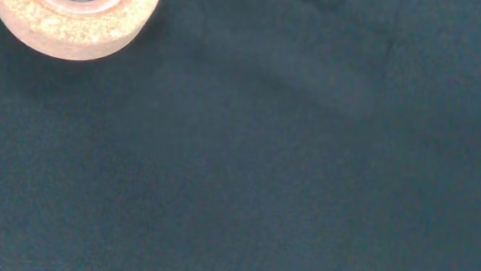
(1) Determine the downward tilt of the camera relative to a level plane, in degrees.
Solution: about 65°
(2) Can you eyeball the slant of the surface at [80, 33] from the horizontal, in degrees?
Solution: about 3°
